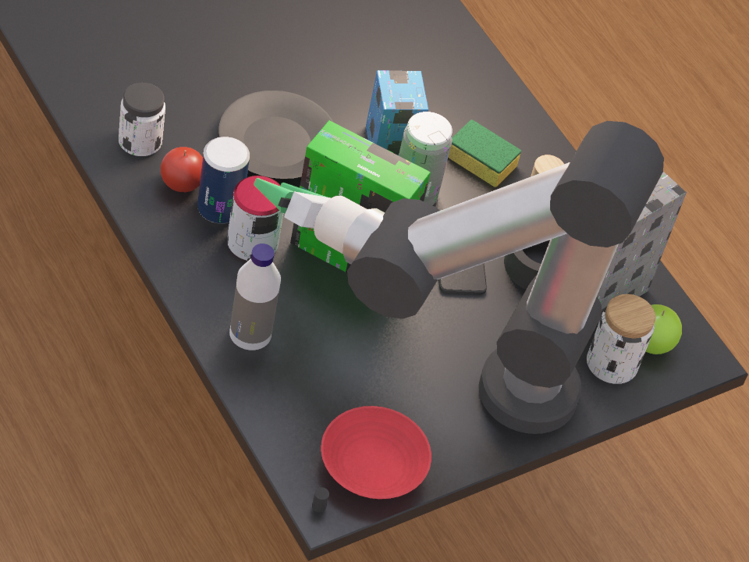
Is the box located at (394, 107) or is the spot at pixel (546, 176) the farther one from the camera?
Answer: The box located at (394, 107) is deeper.
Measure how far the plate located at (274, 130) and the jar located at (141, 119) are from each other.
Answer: I get 0.23 m.
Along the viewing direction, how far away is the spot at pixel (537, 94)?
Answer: 4.17 m or so.
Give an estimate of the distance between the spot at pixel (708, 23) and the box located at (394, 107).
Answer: It comes to 1.53 m.
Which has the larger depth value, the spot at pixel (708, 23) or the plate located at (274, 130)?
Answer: Probably the spot at pixel (708, 23).
